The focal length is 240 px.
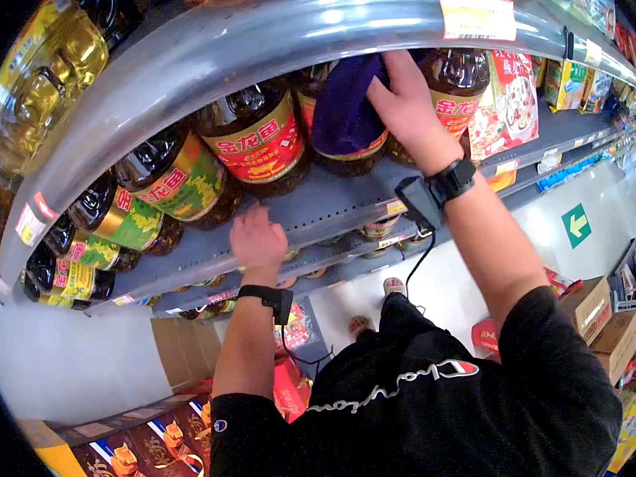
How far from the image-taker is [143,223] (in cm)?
36.8

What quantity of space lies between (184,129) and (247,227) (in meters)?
0.210

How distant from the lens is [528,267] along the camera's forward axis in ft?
0.669

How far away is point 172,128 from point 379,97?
275 millimetres

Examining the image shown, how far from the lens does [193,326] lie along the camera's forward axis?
123.7cm

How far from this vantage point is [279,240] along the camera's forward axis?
429 millimetres

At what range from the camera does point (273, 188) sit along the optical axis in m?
0.478

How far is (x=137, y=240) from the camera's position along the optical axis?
1.224 ft

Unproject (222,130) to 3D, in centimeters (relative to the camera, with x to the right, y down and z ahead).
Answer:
(-13.0, -14.1, 28.3)

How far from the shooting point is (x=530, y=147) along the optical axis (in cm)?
45.2

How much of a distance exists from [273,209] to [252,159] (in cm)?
15.4

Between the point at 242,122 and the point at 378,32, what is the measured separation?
22.4cm

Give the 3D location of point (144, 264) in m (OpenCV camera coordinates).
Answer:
(-0.427, 0.068, 0.486)

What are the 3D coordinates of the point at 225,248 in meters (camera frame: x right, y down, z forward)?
(-0.194, 0.022, 0.486)

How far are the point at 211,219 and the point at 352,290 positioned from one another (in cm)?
99.6

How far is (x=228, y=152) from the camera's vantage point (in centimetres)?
31.0

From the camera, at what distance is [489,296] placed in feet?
0.808

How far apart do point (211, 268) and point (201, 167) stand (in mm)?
246
